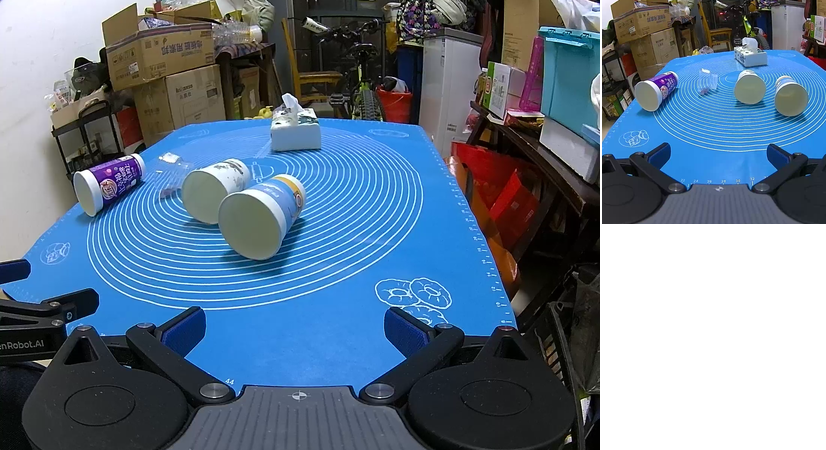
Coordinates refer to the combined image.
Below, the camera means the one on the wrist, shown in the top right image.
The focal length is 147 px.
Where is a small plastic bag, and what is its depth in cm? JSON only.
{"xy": [706, 81], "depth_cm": 38.1}
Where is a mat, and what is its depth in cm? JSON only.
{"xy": [719, 134], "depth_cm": 26.5}
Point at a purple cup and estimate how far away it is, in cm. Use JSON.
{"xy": [655, 90], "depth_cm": 31.8}
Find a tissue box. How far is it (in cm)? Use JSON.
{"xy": [750, 57], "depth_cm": 49.6}
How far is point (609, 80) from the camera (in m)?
0.864
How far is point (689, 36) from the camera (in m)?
1.733
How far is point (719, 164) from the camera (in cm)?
21.2
